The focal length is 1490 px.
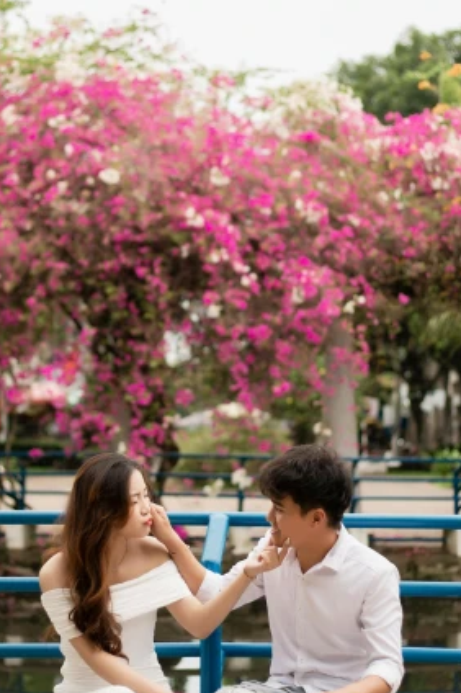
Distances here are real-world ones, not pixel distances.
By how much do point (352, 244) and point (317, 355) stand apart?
150 centimetres

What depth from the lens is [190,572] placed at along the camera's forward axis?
4287 millimetres

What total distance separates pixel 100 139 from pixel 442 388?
2236 cm

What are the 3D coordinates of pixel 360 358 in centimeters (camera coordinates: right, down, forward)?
(126, 12, 1456)

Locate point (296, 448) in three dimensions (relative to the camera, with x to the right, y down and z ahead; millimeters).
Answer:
(178, 275, 4035)

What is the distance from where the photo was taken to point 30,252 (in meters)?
13.2

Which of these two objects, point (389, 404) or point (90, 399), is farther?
point (389, 404)

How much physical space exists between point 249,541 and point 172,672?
8.41 feet

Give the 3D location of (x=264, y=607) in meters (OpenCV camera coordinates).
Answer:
(0.32, 2.50, 14.45)

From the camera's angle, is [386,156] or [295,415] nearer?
[386,156]

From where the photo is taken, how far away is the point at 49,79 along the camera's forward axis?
1342 centimetres

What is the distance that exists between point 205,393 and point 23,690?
3.69 m

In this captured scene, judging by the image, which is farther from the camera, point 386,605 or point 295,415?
point 295,415

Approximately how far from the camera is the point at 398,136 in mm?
13742

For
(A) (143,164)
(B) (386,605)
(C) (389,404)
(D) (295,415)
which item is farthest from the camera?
(C) (389,404)

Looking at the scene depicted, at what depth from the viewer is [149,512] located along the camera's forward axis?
417cm

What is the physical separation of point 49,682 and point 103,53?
233 inches

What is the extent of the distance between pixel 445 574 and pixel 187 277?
4054 millimetres

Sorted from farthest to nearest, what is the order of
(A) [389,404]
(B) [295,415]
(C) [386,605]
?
(A) [389,404] > (B) [295,415] > (C) [386,605]

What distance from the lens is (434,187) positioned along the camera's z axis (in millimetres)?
13488

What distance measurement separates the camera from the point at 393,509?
19.6 m

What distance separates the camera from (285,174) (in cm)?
1334

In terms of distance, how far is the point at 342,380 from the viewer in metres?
14.9
